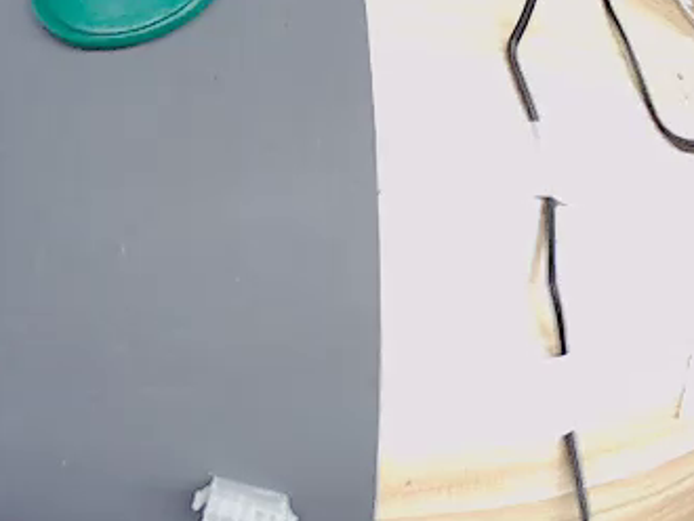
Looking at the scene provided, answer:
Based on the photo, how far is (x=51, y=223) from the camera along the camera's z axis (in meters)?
0.182

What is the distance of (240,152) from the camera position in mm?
195

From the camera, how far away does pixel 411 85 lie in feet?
0.683

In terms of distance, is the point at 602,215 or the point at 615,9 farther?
the point at 615,9

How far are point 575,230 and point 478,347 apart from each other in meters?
0.061

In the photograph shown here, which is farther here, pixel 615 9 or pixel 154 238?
pixel 615 9

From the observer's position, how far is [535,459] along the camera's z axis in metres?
0.192

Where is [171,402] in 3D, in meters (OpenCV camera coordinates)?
(-0.054, 0.045, 0.179)

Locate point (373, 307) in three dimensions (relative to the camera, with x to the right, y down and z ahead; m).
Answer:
(0.008, 0.015, 0.193)

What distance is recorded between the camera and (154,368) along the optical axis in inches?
7.08

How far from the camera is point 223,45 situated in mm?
201

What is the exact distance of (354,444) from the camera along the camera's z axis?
18.5 centimetres

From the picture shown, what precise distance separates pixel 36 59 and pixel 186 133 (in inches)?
2.85

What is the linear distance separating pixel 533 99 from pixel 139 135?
0.149m

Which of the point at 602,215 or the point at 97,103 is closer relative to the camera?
the point at 97,103

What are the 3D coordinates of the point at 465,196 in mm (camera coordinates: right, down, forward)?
(42, -22, 204)

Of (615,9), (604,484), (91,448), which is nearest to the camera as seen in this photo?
(91,448)

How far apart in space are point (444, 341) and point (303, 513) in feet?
0.241

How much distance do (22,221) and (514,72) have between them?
0.193 m

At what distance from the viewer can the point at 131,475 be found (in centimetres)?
17.3

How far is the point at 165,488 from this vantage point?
17.4cm

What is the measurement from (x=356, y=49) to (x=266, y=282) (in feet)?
0.301

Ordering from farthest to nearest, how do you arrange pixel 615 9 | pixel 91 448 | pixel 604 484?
pixel 615 9 > pixel 604 484 > pixel 91 448
